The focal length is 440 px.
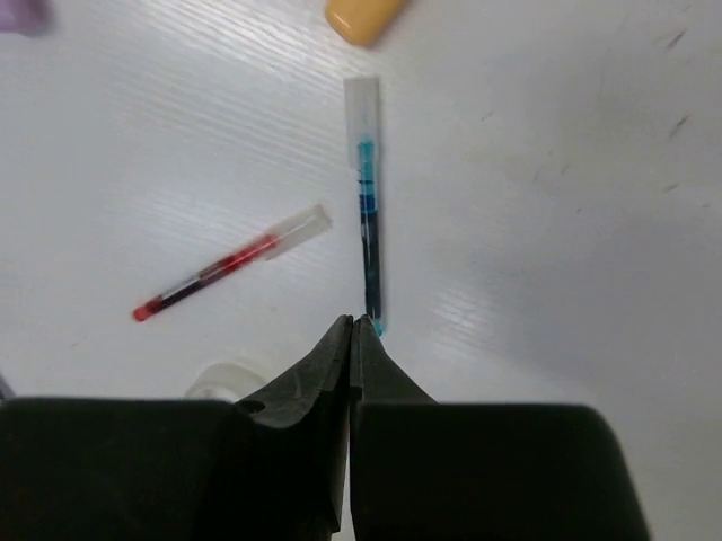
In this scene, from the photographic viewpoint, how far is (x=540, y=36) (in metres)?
0.195

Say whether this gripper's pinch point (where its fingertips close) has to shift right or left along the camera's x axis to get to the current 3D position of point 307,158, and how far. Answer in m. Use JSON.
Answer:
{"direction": "left", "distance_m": 0.027}

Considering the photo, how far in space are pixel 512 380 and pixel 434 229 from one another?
0.351 feet

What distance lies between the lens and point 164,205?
0.251 m

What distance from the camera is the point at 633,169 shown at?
0.695 ft

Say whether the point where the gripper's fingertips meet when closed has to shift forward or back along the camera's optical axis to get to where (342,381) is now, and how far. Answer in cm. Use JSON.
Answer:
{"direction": "back", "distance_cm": 5.6}

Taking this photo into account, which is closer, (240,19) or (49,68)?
(240,19)

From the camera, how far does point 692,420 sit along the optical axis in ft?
0.860

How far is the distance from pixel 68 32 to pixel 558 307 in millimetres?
294

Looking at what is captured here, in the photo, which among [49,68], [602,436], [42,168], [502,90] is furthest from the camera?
[42,168]

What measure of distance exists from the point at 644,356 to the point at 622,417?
1.76 inches

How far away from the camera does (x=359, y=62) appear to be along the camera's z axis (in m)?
0.209

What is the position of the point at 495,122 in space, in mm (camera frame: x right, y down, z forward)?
(60, -70, 212)

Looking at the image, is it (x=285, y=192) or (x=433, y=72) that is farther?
(x=285, y=192)

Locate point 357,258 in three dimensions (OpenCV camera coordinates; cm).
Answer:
(-0.8, -0.5, 24.9)

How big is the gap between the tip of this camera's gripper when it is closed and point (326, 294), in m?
0.113

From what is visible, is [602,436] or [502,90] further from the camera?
[502,90]

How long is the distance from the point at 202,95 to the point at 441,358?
19.7cm

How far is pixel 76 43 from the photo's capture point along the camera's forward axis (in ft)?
0.729

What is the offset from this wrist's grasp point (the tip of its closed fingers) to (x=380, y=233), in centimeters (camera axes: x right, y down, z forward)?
(1.1, -3.7, 9.2)

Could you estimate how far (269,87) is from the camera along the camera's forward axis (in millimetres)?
219

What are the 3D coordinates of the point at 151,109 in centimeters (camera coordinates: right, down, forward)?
(-11.5, -8.3, 23.1)

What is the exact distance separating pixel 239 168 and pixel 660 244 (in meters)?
0.223

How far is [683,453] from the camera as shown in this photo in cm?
27.2

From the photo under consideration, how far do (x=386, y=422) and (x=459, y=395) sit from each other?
25.9cm

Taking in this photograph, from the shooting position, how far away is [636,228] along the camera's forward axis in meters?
0.222

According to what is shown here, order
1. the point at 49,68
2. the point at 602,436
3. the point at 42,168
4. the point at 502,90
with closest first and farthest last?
the point at 602,436 → the point at 502,90 → the point at 49,68 → the point at 42,168
